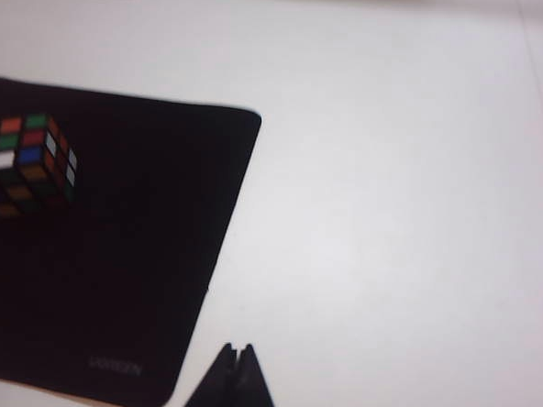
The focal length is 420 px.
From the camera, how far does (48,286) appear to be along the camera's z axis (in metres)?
0.31

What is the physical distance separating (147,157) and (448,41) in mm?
380

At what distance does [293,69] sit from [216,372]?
432mm

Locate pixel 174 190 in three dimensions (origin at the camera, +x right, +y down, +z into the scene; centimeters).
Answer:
(-8.5, -1.2, 36.7)

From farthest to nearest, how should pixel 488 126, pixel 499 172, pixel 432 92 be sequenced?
1. pixel 432 92
2. pixel 488 126
3. pixel 499 172

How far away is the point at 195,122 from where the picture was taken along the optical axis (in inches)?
16.51

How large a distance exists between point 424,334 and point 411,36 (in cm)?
37.4

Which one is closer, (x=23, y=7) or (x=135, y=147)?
(x=135, y=147)

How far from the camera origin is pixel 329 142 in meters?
0.40

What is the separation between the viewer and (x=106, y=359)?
28.1 centimetres

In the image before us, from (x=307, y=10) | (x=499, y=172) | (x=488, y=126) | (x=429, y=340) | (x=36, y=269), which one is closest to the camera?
(x=429, y=340)

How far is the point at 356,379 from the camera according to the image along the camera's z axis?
27.4cm

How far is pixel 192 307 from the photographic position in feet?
0.99

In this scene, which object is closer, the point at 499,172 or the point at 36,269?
the point at 36,269

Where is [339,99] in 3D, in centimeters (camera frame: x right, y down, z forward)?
(7.3, -11.1, 44.3)

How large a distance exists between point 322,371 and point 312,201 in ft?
0.47

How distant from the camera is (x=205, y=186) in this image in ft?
1.21

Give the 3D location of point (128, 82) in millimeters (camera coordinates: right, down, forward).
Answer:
(-157, -133, 462)

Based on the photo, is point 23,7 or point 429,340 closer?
point 429,340

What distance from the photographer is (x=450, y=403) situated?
0.868 ft

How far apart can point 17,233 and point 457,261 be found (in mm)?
351

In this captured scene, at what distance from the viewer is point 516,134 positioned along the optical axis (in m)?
0.41

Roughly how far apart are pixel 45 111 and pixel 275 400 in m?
0.36
